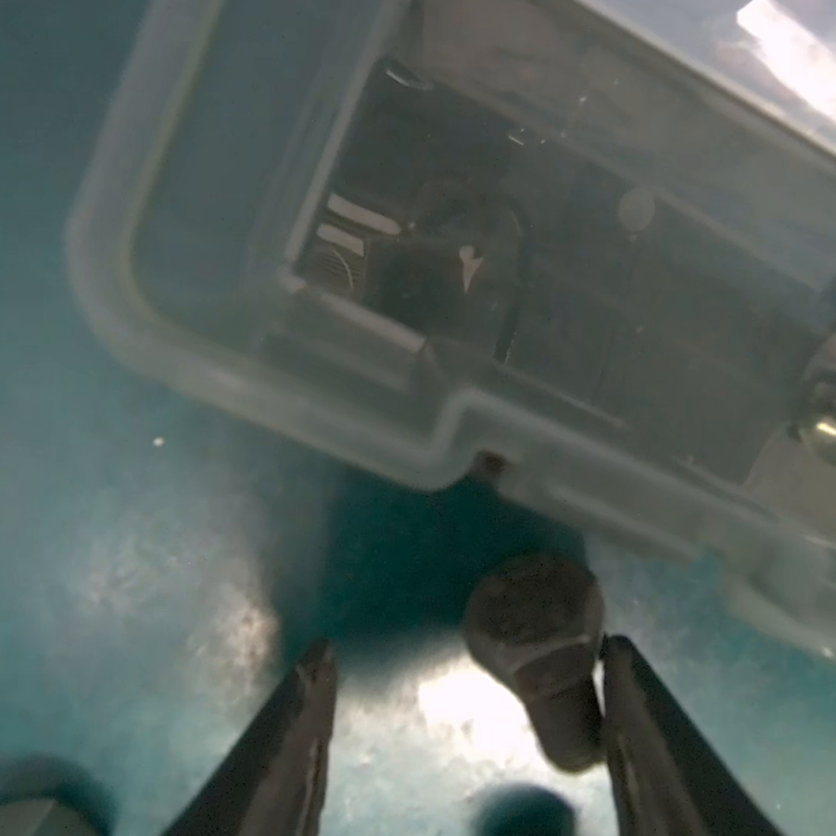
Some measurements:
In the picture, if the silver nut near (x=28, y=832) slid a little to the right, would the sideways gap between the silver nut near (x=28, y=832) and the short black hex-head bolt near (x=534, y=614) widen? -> No
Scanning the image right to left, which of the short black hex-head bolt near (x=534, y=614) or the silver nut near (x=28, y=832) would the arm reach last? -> The silver nut
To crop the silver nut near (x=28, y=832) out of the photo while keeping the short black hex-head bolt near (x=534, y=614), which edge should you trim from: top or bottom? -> Bottom
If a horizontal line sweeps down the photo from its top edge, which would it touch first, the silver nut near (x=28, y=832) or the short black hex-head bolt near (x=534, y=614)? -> The short black hex-head bolt
